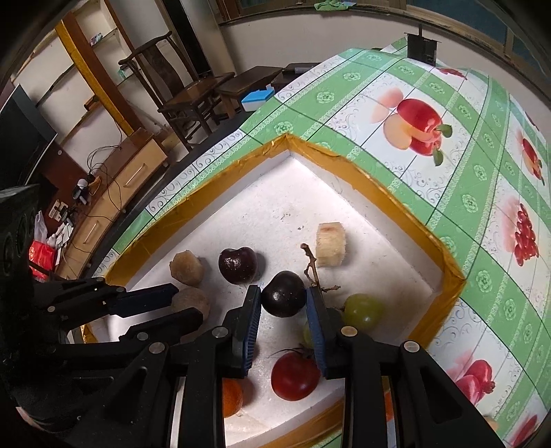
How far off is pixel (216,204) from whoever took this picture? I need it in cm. Approx. 18.5 cm
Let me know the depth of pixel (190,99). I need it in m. Approx. 1.010 m
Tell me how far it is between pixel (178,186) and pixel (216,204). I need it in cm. Approx. 5.5 cm
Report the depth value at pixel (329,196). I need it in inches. Approx. 6.9 in
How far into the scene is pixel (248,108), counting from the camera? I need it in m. Approx. 0.261 m
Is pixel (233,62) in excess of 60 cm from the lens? Yes
